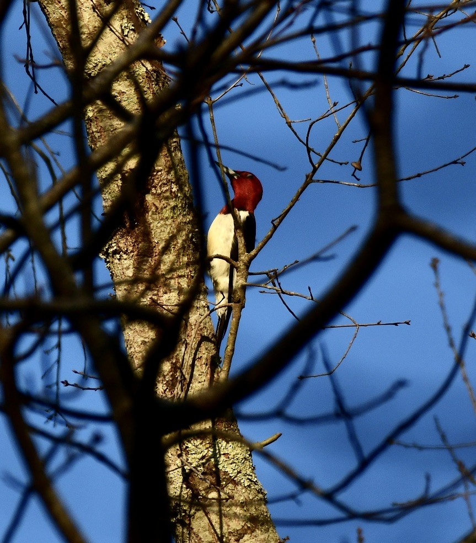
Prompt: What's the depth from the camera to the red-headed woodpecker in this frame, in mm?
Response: 1120 mm

